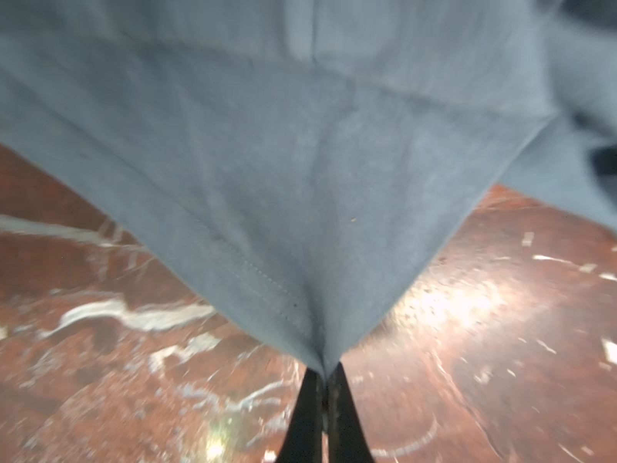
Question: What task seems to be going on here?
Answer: Handling or folding a garment

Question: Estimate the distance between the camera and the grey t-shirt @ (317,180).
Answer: 10.2 cm

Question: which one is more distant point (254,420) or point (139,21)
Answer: point (254,420)

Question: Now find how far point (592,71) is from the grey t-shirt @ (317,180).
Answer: 9.4 cm

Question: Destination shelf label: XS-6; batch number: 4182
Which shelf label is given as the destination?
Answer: The destination shelf label is XS-6.

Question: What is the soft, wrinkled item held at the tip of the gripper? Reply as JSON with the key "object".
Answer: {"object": "cloth garment"}

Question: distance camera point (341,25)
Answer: 8.4 cm

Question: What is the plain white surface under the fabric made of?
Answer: The surface isn't plain white; it is reddish-brown with pale veins and looks like polished stone.

